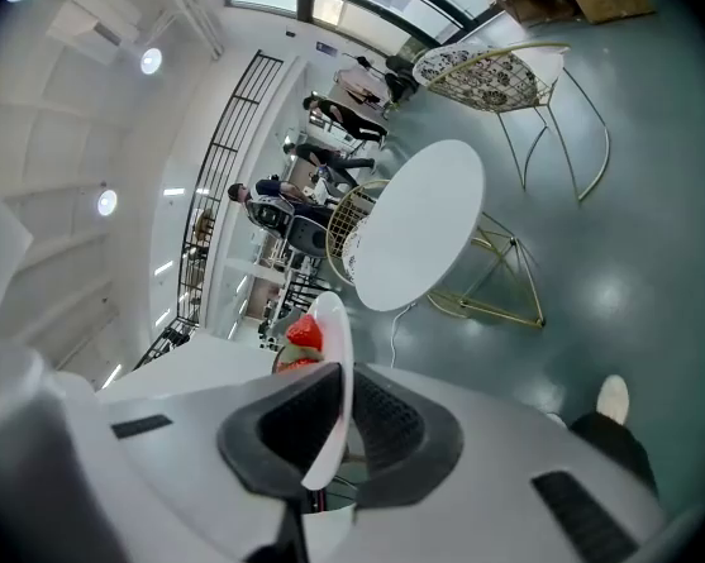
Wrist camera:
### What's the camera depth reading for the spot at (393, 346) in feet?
4.5 ft.

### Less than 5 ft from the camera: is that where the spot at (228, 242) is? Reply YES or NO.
NO.

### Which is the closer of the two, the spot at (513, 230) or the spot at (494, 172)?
The spot at (513, 230).

